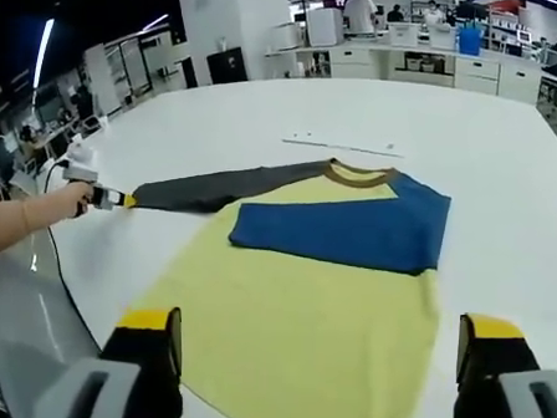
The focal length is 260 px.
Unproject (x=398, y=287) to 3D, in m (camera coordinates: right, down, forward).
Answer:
(0.134, 0.093, 0.267)

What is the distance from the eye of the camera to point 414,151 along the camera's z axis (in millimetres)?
464

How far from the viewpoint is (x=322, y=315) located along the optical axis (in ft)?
0.878

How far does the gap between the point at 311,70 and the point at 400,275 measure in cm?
344.9

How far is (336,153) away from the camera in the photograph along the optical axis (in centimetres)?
51.2

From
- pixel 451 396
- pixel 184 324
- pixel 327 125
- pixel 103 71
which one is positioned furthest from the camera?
pixel 103 71

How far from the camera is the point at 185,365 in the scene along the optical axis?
25.1cm

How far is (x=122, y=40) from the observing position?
438.2 cm

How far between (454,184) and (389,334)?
11.18 inches

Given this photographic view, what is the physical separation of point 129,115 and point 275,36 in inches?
73.16

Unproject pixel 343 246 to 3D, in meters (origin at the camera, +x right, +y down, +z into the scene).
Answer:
(0.083, 0.050, 0.329)

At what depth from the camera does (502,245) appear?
254 mm

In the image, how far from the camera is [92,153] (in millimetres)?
408

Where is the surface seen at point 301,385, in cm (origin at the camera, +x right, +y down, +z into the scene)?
(1.6, 17.3, 21.5)

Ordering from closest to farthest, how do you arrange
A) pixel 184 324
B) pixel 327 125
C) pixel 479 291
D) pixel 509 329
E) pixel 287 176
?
1. pixel 509 329
2. pixel 479 291
3. pixel 184 324
4. pixel 287 176
5. pixel 327 125

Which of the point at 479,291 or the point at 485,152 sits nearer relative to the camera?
the point at 479,291

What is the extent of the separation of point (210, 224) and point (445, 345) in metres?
0.371

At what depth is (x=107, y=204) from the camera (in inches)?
17.35

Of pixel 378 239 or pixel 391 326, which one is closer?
pixel 391 326

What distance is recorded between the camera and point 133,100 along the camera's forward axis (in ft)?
16.614

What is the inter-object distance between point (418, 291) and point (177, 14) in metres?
4.196

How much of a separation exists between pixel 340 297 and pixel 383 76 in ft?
9.092

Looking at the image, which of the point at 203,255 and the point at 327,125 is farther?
the point at 327,125
